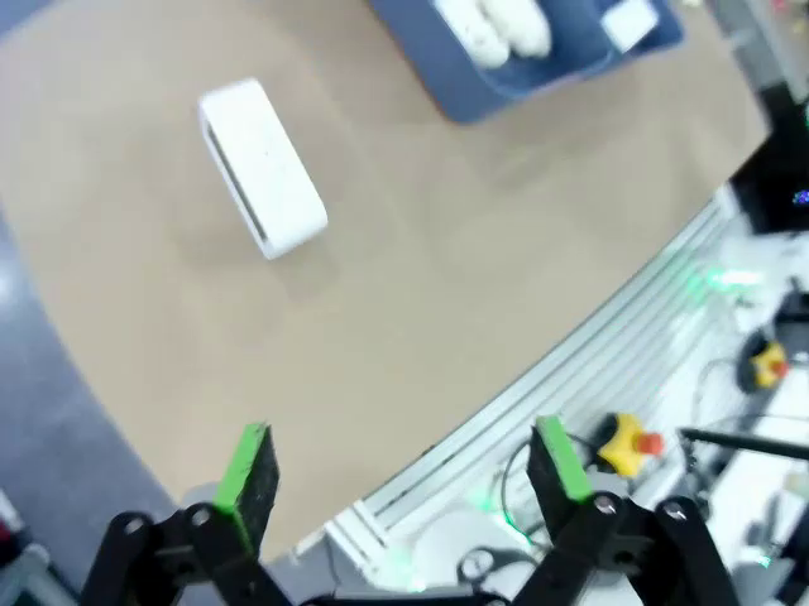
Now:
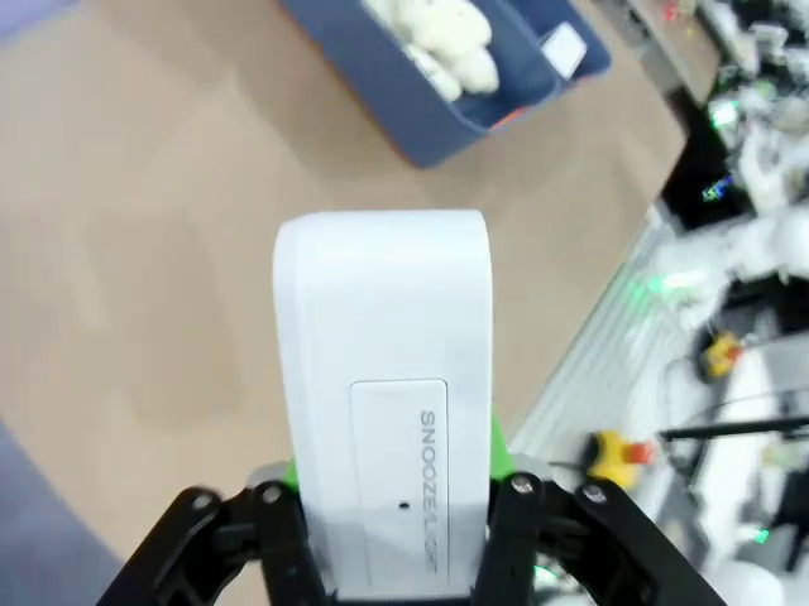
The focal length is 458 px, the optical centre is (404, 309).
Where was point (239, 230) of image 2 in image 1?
hidden
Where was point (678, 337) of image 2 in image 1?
[728, 337]
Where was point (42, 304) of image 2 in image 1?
[89, 215]
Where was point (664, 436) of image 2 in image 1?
[685, 434]
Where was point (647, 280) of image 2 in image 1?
[706, 271]
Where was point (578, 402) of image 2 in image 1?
[604, 379]
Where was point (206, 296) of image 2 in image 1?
[232, 220]
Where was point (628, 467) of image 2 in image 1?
[638, 456]
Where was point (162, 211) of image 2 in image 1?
[202, 143]
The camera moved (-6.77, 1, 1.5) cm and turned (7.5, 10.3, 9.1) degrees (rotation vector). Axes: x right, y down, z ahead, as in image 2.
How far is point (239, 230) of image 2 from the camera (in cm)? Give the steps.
Same point in image 1: hidden, so can't triangulate
Depth by eye ~ 34.7 cm
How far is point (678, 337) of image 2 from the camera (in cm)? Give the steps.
Same point in image 1: (728, 337)
Lens distortion: too large to triangulate
Depth by eye ~ 90.7 cm
